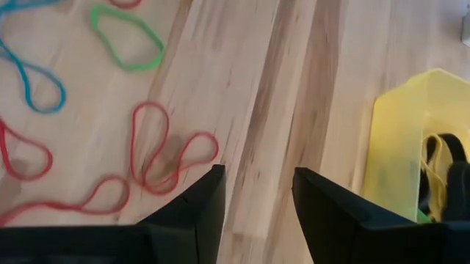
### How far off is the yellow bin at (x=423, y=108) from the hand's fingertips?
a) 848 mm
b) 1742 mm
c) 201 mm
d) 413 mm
c

